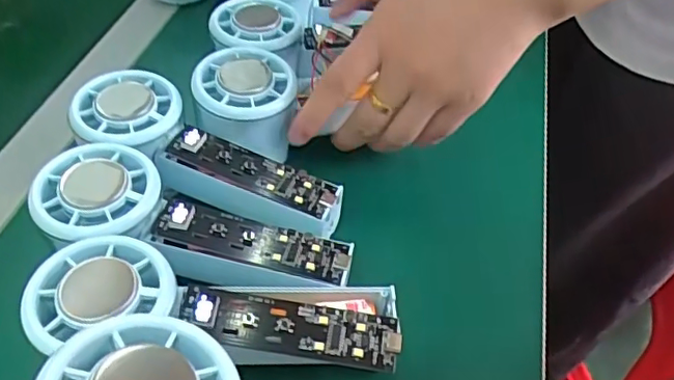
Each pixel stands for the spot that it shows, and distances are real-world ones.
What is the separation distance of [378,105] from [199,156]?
99 millimetres

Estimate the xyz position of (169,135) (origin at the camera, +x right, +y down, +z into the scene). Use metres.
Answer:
(-0.089, -0.029, 0.314)

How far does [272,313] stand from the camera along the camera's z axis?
0.833 feet

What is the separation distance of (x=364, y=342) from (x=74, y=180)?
15.2 cm

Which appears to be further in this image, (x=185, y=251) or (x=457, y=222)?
(x=457, y=222)

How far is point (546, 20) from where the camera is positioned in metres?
0.29

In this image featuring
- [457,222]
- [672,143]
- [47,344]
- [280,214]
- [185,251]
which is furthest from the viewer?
[672,143]

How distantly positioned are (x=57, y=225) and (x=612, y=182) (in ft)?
1.57

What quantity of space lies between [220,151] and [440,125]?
120 millimetres

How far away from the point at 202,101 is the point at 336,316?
13.9 centimetres

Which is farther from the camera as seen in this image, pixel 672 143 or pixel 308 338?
pixel 672 143

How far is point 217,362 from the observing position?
18.7 centimetres

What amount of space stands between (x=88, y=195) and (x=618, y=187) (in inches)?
18.62

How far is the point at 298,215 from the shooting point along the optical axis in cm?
30.1

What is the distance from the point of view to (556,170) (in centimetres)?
55.4

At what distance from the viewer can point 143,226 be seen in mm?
277

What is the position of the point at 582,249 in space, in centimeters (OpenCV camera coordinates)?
(26.0, 6.3, 62.6)

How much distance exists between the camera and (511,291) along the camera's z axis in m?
0.49

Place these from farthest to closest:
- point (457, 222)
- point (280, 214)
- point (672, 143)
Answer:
1. point (672, 143)
2. point (457, 222)
3. point (280, 214)

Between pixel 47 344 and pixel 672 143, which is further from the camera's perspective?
pixel 672 143

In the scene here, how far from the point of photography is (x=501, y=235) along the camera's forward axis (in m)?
0.45

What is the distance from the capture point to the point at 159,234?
277 millimetres

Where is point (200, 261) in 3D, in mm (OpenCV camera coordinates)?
(-64, 33, 278)
